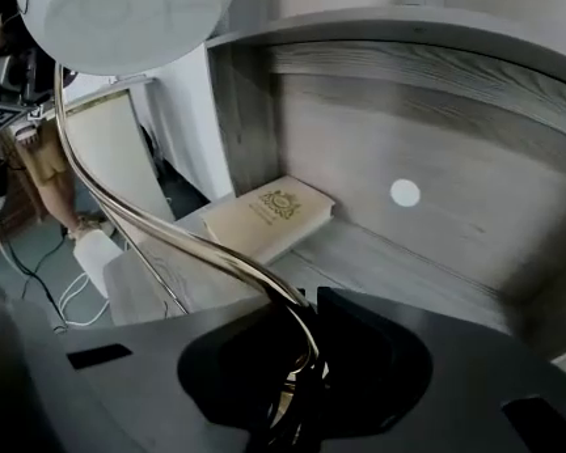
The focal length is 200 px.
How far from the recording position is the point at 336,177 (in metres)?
0.381

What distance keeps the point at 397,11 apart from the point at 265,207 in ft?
1.239

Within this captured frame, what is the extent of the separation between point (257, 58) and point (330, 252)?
1.336 feet

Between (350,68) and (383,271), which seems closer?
(350,68)

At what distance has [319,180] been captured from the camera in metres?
0.421

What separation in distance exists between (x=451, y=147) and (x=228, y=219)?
0.404 m

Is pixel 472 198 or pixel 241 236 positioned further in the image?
pixel 241 236

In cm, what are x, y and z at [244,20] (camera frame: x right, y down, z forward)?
(-8.7, -35.1, 23.6)

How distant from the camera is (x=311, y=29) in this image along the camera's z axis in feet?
0.450

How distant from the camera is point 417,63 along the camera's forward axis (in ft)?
0.488

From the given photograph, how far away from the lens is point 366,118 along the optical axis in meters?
0.258

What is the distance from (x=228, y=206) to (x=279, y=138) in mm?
194

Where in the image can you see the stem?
(161, 235)

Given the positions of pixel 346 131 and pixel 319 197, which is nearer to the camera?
pixel 346 131

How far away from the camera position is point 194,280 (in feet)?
1.227

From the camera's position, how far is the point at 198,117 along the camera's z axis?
69.2cm

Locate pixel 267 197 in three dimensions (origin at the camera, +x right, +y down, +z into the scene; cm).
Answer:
(-3.4, -6.5, 44.0)

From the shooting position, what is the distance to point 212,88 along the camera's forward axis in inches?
11.26
